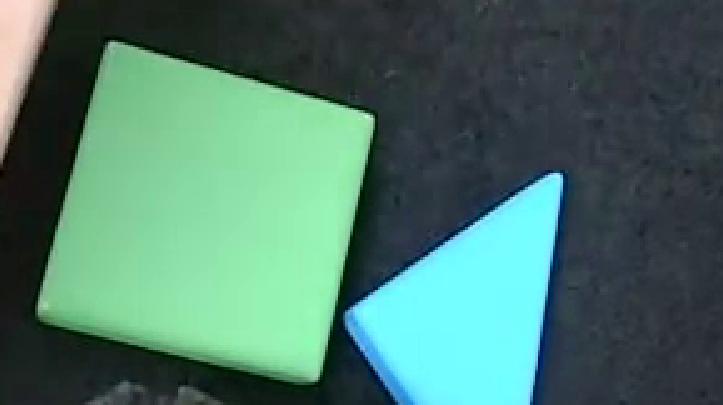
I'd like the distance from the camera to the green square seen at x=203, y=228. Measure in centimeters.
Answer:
14.4 cm
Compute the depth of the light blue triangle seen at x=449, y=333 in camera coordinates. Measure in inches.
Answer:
5.9 in
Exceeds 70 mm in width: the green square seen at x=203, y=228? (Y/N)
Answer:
N
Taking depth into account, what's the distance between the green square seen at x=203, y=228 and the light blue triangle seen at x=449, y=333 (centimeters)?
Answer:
3.5 cm
